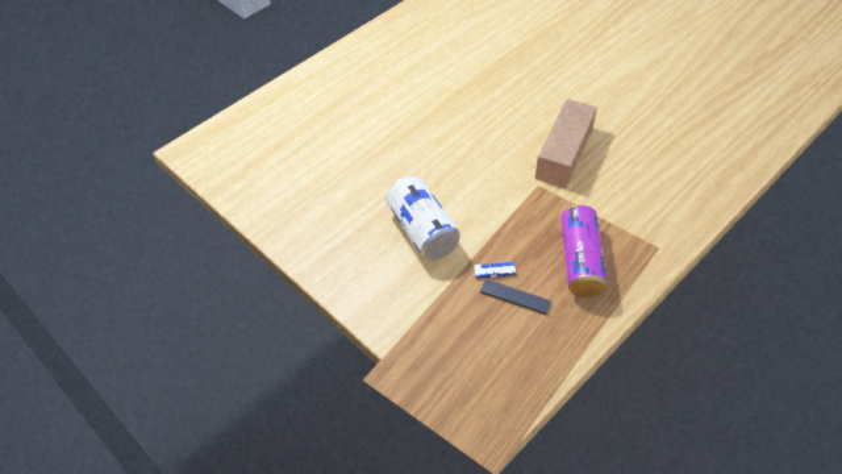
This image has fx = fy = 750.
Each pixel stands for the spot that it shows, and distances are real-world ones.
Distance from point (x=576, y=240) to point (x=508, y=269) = 4.2in
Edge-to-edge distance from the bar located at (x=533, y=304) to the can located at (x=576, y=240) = 1.1in
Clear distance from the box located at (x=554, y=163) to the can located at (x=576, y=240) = 2.9in
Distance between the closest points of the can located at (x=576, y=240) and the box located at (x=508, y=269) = 2.8in
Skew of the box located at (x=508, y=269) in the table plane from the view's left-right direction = 5 degrees
